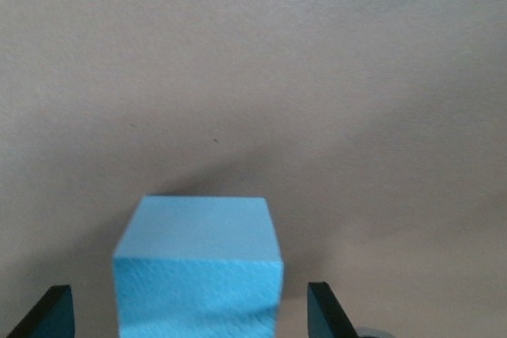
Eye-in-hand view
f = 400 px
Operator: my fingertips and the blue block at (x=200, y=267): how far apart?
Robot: The distance from the fingertips to the blue block at (x=200, y=267) is 1.5 inches.
